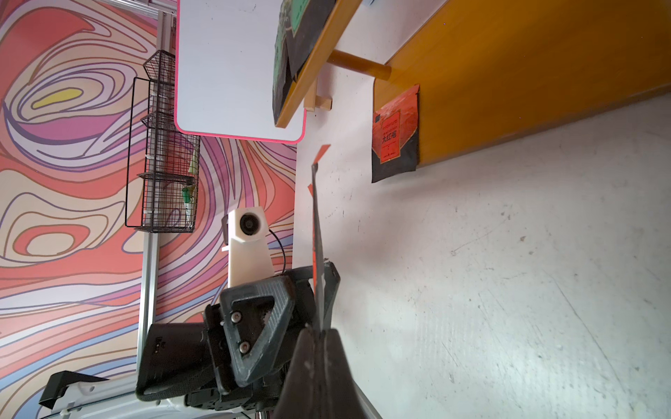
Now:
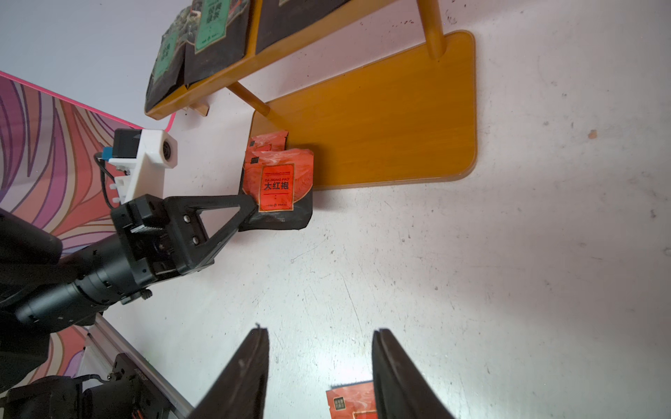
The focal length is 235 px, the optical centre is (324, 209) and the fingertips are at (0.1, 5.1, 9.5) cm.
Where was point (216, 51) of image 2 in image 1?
[309, 16]
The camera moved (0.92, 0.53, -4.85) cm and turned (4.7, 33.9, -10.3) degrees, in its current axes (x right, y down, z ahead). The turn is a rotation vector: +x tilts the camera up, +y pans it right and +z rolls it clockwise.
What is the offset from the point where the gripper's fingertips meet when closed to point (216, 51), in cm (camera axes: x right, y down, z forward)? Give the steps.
Match in image 1: (309, 16)
Lens distortion: small
Corrected for the turn = (309, 16) rotated by (-4.7, -33.9, 10.3) degrees = (195, 2)
Disparity in y = 2 - 51 = -49 px
Pixels from centre = 2 - 209 = -207 px
Depth = (focal length * move down - pixels from centre * move ahead) / disparity = (235 * 0.53 - (-207) * (-4.85)) / (-49) = (124.55 - 1003.95) / (-49) = -879.4 / (-49) = 17.9 cm
Right of the camera ≈ -8.2 cm
Down from the camera ≈ -11.3 cm
Offset = (right, down, depth) - fingertips = (-8.2, -11.3, 17.9) - (0.1, 5.1, 9.5) = (-8.3, -16.4, 8.4) cm
If I closed now, would that point be between the fingertips? no
